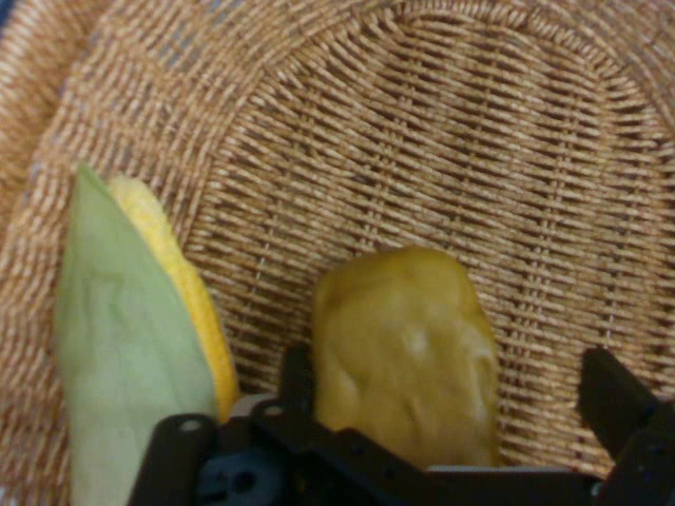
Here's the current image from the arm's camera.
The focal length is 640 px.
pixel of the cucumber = no cucumber in view
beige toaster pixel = no beige toaster visible
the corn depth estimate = 17.0cm
